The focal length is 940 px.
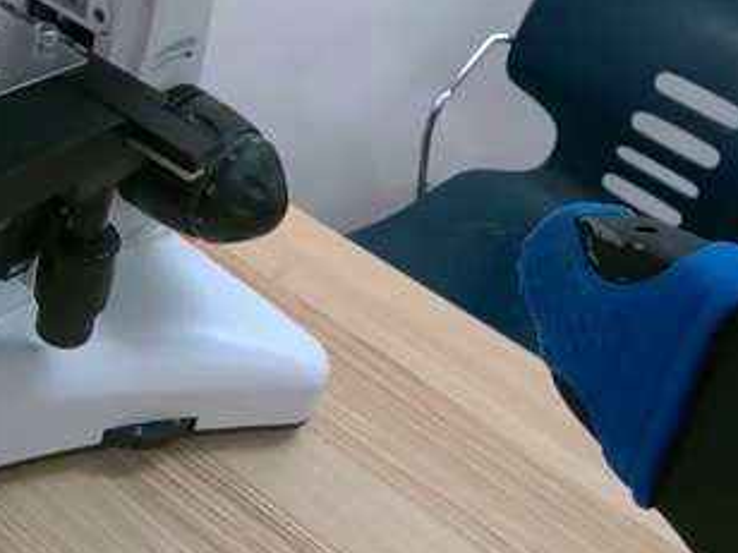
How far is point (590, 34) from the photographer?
1.159 metres

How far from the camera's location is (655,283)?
9.9cm

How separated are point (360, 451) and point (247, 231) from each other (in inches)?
5.71

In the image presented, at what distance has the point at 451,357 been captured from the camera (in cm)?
53.4

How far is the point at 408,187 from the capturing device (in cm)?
138.0

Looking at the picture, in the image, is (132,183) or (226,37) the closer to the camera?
(132,183)

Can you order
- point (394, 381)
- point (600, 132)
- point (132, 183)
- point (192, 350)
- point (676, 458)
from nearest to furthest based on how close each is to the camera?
point (676, 458)
point (132, 183)
point (192, 350)
point (394, 381)
point (600, 132)

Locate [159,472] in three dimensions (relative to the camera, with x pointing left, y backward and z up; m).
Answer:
(0.092, -0.406, -0.086)

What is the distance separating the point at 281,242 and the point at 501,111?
0.778 metres

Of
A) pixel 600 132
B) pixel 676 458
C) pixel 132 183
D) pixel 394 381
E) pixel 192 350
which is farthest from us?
pixel 600 132

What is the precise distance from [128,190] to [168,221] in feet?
0.066

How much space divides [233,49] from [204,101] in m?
0.990

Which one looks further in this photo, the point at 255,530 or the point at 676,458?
the point at 255,530

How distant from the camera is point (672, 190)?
4.019ft

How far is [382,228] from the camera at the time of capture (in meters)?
1.186

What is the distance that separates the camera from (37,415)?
0.355 metres

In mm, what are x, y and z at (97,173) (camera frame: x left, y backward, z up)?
(84, -282, 32)

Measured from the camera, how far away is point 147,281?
0.408m

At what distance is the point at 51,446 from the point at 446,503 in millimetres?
185

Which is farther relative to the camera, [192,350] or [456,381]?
[456,381]

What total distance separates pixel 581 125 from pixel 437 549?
2.949 ft

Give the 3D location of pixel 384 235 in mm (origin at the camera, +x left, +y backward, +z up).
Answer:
(-17, -1180, 51)

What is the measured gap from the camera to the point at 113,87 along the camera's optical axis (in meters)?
0.292
